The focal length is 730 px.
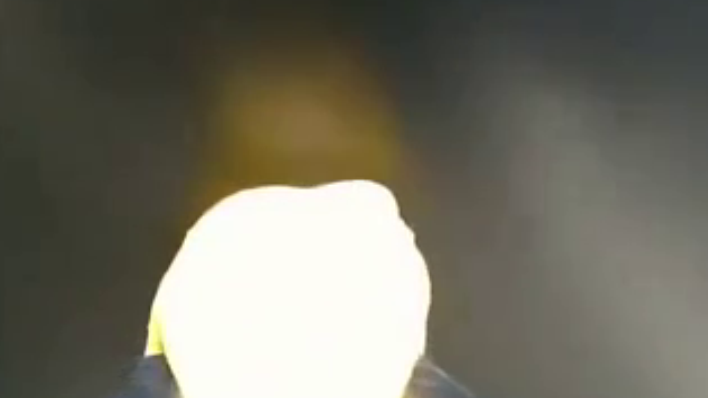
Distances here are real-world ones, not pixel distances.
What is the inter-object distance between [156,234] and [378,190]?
4.0cm

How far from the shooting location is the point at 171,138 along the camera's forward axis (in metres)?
0.119

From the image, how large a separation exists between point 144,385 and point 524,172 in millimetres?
71

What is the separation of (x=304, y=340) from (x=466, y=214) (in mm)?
48

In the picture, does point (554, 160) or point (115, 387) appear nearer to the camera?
point (554, 160)

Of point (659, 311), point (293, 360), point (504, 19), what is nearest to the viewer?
point (293, 360)

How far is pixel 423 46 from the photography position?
11.4cm

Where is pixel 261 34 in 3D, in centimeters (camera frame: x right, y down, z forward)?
(-1.4, -2.5, 11.1)

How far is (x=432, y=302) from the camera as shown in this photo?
138 millimetres

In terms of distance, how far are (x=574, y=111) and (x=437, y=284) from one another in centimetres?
3.8

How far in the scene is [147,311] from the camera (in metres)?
0.136

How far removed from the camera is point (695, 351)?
0.481 ft

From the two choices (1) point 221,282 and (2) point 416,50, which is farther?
(2) point 416,50

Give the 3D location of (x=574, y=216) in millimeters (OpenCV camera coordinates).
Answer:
(36, 3, 131)

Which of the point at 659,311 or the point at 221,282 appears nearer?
the point at 221,282

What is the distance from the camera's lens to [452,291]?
0.137 metres

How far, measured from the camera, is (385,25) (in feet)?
0.368

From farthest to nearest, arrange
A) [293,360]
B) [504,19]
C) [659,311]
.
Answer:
[659,311] > [504,19] > [293,360]

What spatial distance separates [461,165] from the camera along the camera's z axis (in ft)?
0.409

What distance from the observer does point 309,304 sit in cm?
9.3

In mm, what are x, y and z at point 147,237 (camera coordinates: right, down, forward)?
(-37, 7, 128)
